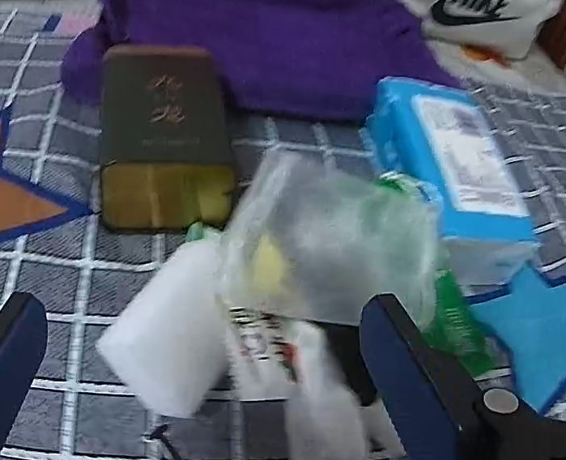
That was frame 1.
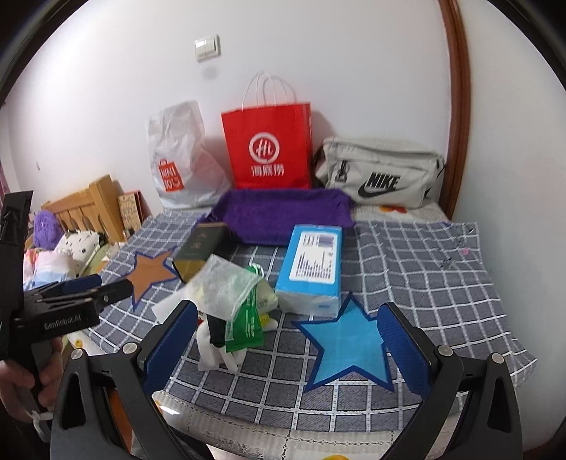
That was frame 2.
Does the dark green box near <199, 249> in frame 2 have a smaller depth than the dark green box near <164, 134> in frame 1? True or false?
false
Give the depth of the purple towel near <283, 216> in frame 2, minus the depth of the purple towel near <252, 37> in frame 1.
2.9 in
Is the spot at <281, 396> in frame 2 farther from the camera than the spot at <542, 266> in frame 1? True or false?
false
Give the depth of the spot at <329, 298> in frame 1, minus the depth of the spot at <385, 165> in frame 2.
-10.6 in
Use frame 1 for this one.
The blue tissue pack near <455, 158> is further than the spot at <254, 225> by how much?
3.4 in
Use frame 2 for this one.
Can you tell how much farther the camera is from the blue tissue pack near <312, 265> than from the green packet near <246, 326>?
3.0 in
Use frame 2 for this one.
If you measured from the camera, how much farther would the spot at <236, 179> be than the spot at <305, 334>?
13.6 in
